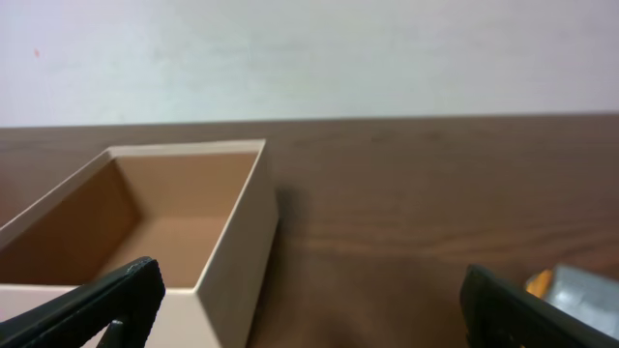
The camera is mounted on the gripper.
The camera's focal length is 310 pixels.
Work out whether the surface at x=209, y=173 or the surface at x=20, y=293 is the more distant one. the surface at x=209, y=173
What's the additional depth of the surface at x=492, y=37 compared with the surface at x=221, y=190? 12.5 centimetres
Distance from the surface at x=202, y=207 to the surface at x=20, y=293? 19.7 centimetres
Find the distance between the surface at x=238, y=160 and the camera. 33.0 centimetres
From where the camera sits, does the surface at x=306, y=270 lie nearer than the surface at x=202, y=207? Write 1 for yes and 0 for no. 1
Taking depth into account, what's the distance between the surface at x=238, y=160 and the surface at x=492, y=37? 44.0 centimetres
